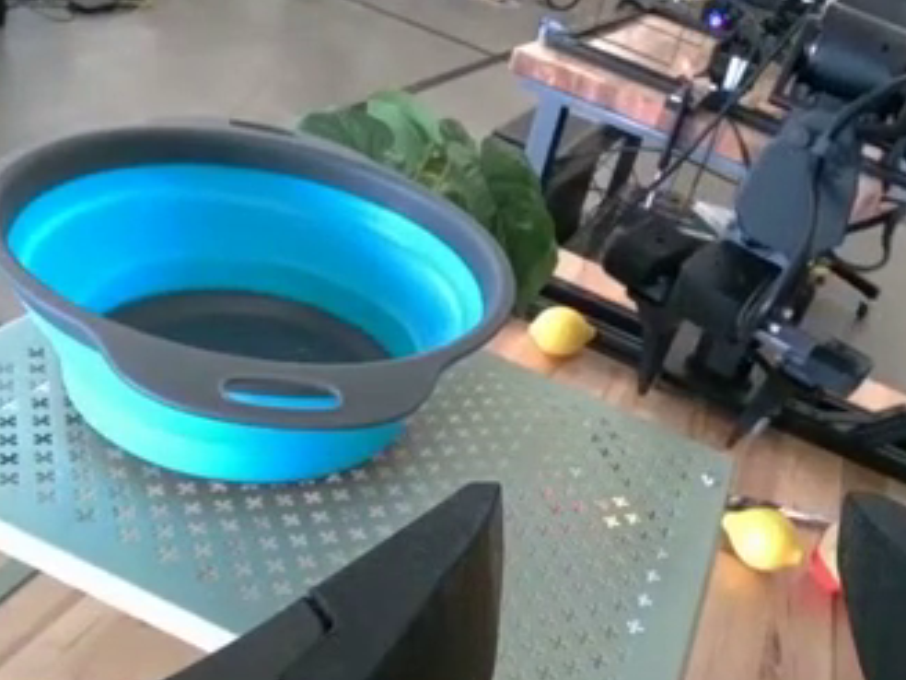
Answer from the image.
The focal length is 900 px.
(1) Is the blue bowl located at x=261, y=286 on the gripper's right or left side?
Solution: left
(2) How far past the fingertips, in the pointing direction, is the blue bowl, in inches? Just the number.
Solution: 12.8
